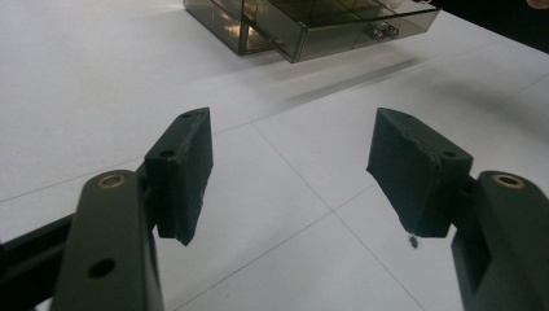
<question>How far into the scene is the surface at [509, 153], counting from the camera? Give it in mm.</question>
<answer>246 mm</answer>
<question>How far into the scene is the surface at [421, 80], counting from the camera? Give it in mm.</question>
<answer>318 mm</answer>
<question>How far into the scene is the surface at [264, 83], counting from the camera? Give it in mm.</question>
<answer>258 mm</answer>
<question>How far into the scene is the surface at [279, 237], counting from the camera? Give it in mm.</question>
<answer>151 mm</answer>
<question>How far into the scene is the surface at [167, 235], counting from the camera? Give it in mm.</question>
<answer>82 mm</answer>
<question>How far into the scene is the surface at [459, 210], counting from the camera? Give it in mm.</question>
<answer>76 mm</answer>
